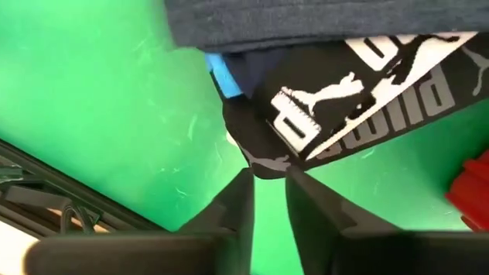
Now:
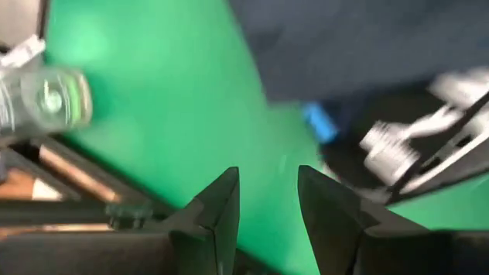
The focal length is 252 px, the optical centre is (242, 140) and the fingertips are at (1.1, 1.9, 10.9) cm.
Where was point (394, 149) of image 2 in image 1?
[301, 115]
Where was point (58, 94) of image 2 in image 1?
out of view
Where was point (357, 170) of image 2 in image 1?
[263, 137]
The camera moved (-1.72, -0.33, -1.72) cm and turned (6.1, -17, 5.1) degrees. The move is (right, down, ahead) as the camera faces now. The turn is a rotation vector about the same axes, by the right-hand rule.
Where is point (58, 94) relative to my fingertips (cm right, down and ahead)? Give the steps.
Same point in image 1: out of view, so can't triangulate
Estimated depth ~ 26.5 cm
Right of the camera ~ -19.6 cm
Down from the camera ~ -4.9 cm
From the fingertips = (right, down, depth) - fingertips = (-19.6, -4.9, 26.5) - (1.1, 1.9, 10.9) = (-20.7, -6.8, 15.6) cm
Would the fingertips close on that exact spot? no
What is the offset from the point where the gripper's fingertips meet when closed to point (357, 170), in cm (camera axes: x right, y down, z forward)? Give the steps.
Same point in image 1: (263, 137)
Lens distortion: small, but the point shifts too little to triangulate reliably
Estimated depth ~ 15.0 cm
Right of the camera = (x - centre x) * depth / focal length = (357 - 242) * 15.0 / 252 = 6.8 cm
Down from the camera = (y - centre y) * depth / focal length = (170 - 140) * 15.0 / 252 = 1.8 cm
From the fingertips = (right, down, depth) - fingertips = (6.8, 1.8, 15.0) - (1.1, 1.9, 10.9) = (5.7, -0.1, 4.1) cm
Would the fingertips close on that exact spot? no
